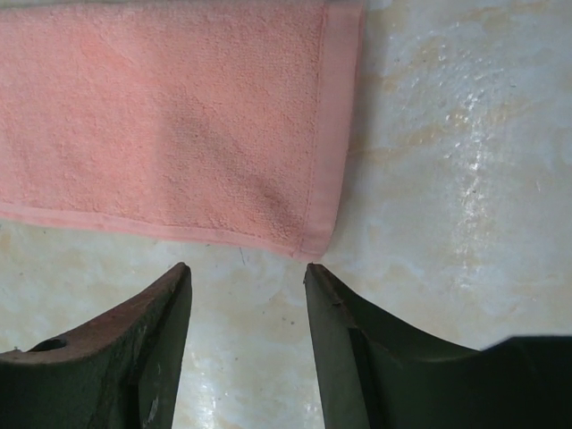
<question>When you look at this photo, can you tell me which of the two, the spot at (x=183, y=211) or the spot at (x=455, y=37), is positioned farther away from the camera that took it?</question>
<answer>The spot at (x=183, y=211).</answer>
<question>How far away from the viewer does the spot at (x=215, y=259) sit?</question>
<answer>9.1 inches.</answer>
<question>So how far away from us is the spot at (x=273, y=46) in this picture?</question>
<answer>7.3 inches.</answer>
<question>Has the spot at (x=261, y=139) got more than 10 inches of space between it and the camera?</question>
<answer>Nope.</answer>
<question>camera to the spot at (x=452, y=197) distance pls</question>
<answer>7.4 inches.</answer>
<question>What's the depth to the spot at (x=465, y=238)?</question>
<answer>7.6 inches.</answer>
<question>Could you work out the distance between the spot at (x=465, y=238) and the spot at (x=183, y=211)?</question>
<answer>5.9 inches.</answer>
